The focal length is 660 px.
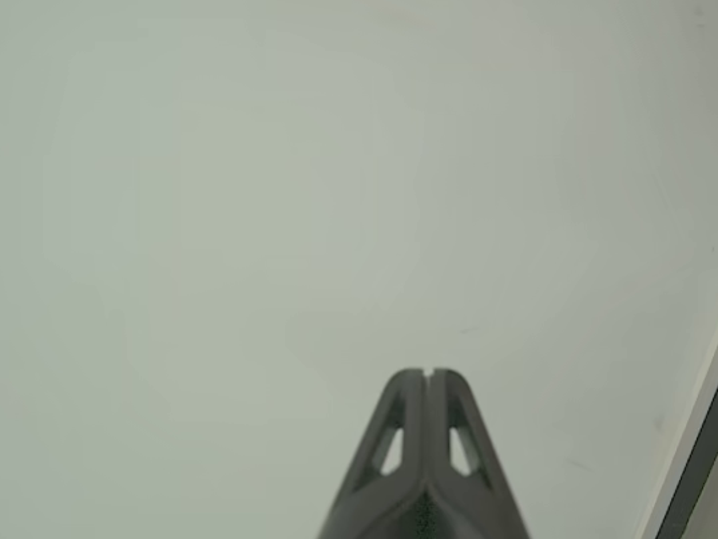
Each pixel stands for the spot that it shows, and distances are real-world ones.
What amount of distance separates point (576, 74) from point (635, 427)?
0.457 meters

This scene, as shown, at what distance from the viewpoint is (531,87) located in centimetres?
63.7

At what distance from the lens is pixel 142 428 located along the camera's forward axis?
833 mm

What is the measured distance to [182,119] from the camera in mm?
668

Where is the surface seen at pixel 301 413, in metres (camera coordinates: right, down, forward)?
(-0.072, 0.179, 0.814)

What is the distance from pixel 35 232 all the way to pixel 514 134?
49.9 cm

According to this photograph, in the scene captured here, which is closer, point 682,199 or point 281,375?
point 682,199

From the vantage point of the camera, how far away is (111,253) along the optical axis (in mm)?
732

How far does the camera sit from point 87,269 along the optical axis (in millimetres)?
741

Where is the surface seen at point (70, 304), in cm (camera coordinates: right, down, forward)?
(-31.5, 4.0, 76.0)

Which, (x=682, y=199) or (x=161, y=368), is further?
(x=161, y=368)

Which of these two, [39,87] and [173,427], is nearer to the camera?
[39,87]

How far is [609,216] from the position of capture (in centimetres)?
68.8

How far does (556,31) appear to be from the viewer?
61.5cm

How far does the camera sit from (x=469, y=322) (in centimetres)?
75.1

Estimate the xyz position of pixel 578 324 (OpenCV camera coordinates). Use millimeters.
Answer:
(256, 63, 746)

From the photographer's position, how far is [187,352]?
781mm

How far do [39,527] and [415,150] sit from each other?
28.52 inches

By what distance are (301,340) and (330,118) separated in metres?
0.255

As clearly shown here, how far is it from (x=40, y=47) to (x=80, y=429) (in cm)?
44.3

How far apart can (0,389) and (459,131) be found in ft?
2.006
